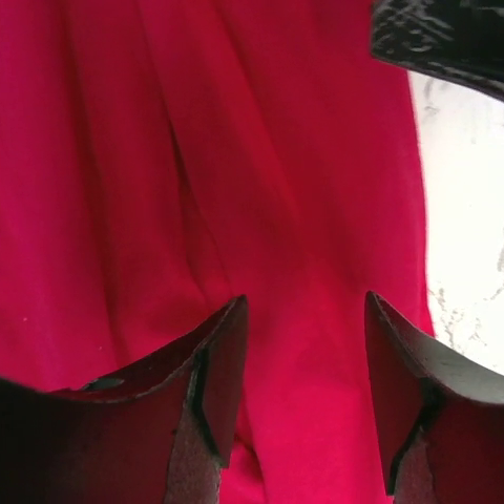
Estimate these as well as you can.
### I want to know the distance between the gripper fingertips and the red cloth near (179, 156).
The fingertips are 7.0 cm from the red cloth near (179, 156).

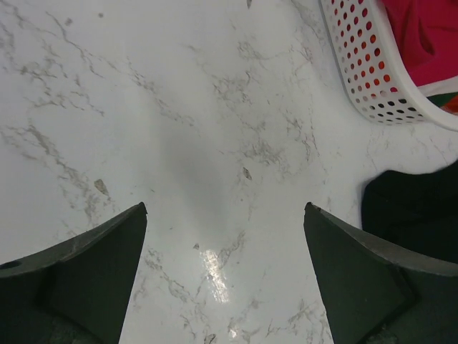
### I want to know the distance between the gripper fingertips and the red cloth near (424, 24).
The fingertips are 20.4 cm from the red cloth near (424, 24).

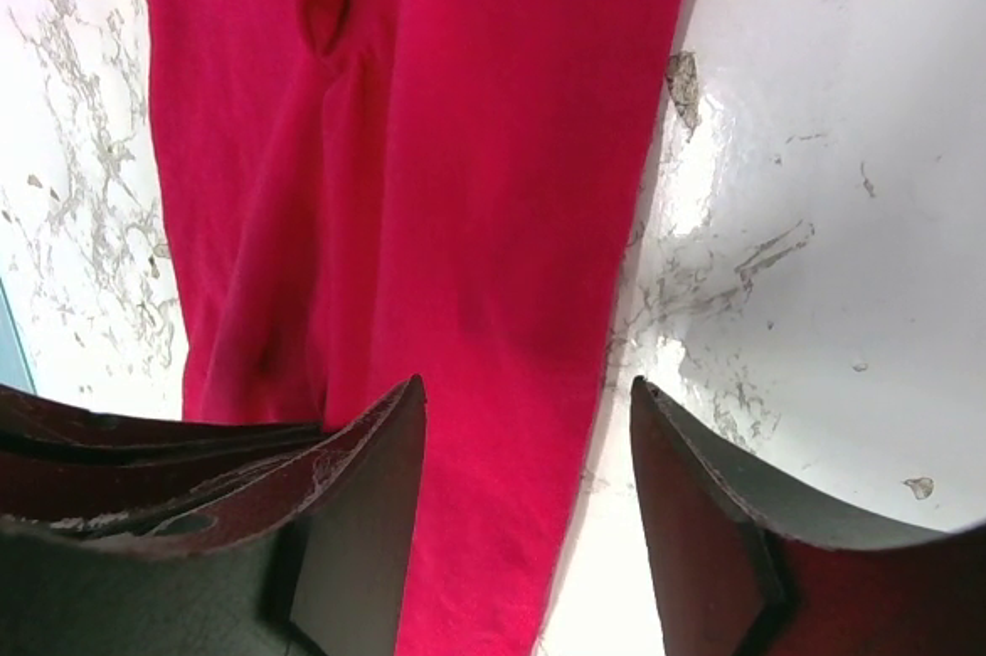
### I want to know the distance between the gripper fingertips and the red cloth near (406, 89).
The fingertips are 8.1 cm from the red cloth near (406, 89).

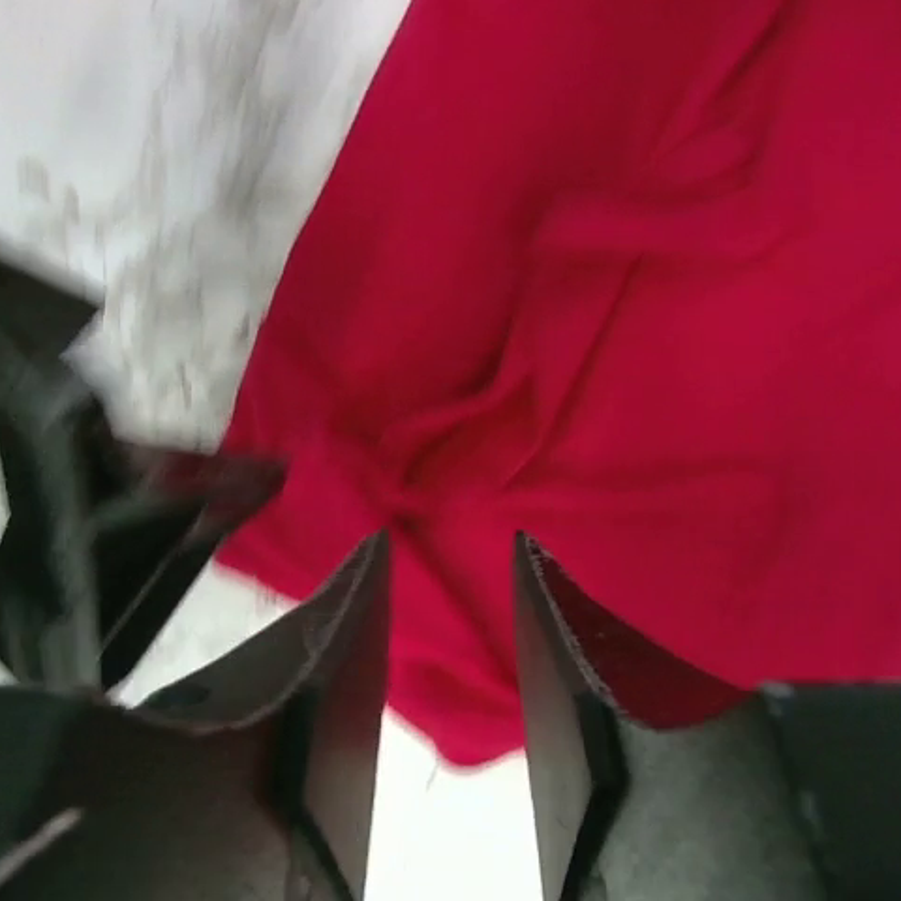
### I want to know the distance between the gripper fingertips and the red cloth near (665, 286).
The fingertips are 12.3 cm from the red cloth near (665, 286).

